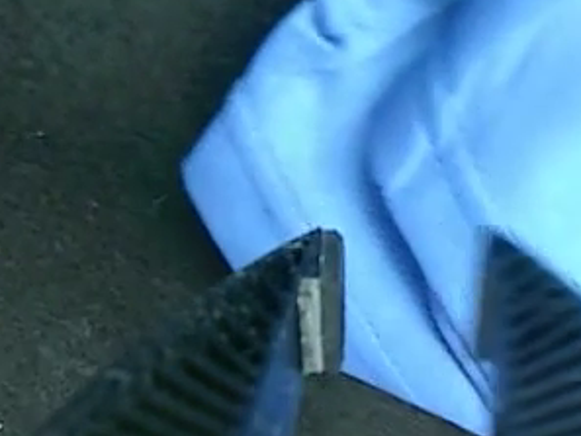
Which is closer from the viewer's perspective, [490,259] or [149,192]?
[490,259]

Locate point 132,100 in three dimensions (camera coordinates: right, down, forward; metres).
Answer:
(-0.029, -0.021, 0.162)

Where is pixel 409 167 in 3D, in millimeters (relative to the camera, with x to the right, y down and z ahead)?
(20, -9, 150)

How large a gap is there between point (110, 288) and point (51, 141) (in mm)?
33

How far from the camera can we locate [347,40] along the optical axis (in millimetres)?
146

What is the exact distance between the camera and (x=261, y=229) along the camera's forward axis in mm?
166

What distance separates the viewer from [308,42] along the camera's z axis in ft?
0.489

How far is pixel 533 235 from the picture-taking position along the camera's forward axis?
0.156 meters

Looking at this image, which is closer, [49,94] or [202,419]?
[202,419]

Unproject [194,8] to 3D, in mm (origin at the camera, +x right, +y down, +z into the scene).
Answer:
(-17, -36, 152)

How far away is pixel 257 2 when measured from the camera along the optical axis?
150 millimetres

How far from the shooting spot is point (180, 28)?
6.06 inches

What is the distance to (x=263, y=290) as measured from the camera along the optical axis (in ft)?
0.395

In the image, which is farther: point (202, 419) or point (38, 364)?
point (38, 364)

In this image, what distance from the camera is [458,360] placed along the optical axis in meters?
0.174

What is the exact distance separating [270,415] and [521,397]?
1.18 inches

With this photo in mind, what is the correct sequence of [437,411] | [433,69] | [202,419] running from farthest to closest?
[437,411] → [433,69] → [202,419]

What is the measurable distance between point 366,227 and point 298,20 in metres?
0.039

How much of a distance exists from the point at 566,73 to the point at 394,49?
0.098ft

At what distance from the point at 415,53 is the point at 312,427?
92 millimetres

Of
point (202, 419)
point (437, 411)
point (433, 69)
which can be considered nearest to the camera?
point (202, 419)

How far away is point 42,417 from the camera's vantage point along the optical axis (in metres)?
0.203

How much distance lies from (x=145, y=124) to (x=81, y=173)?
0.017 metres
